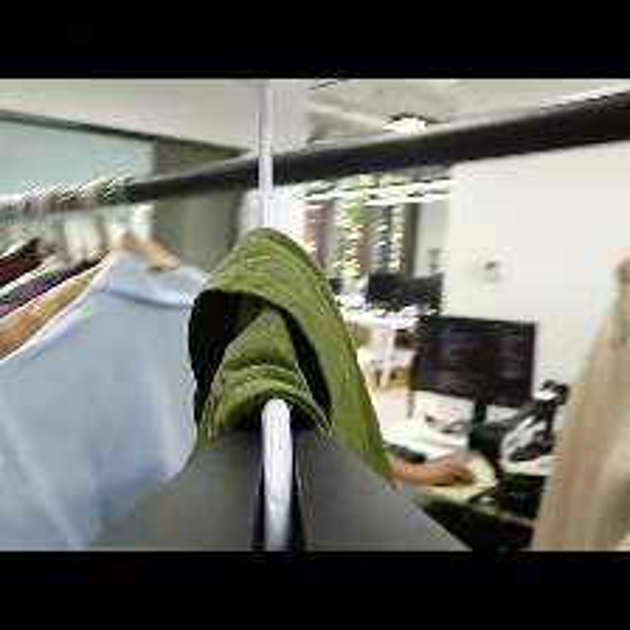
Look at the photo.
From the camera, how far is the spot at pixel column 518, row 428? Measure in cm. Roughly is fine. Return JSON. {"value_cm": 178}
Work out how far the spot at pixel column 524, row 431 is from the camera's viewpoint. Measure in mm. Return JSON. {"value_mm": 1784}
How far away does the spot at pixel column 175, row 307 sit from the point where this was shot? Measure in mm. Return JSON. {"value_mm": 634}
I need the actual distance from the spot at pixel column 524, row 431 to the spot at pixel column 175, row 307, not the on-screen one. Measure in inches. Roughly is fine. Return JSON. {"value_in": 56}
